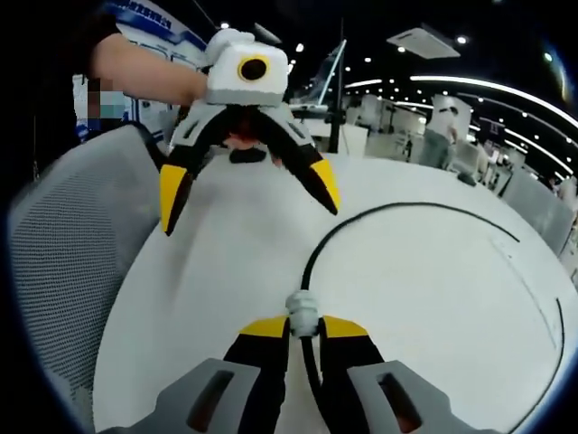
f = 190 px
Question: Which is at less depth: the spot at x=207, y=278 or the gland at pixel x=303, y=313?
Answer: The gland at pixel x=303, y=313

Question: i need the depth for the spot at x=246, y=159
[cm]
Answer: 46.1 cm

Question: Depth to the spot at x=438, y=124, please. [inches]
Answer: 90.7 in

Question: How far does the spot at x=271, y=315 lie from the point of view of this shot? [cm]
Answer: 13.7 cm

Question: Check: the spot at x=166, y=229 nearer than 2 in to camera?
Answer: No

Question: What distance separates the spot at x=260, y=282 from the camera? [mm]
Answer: 164 mm

